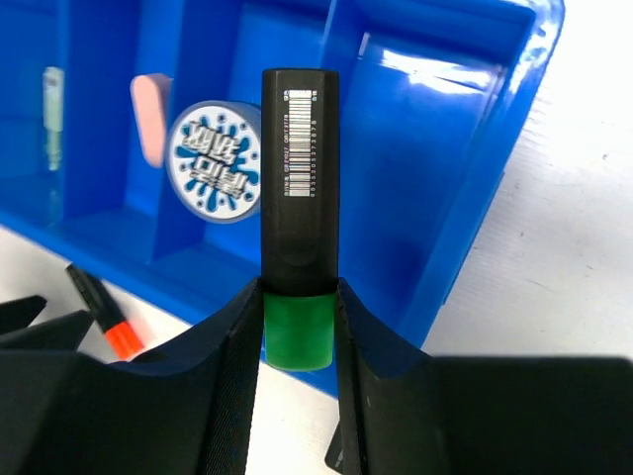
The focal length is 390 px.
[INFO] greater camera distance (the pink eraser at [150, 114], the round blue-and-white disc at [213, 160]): the pink eraser
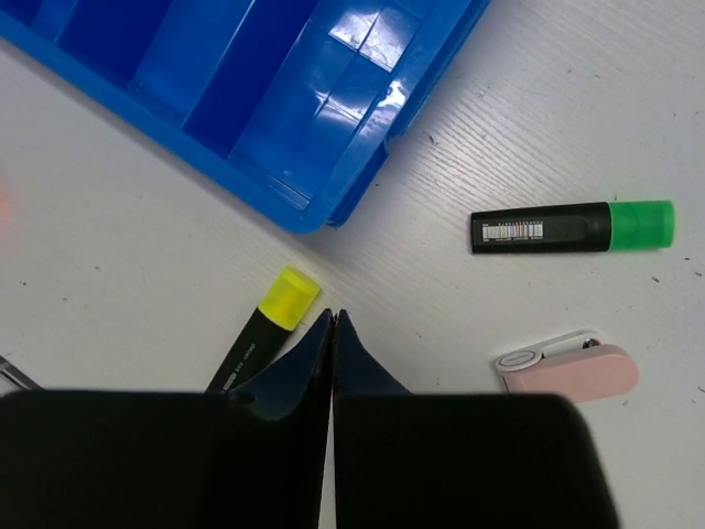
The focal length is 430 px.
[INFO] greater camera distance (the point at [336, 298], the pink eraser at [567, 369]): the point at [336, 298]
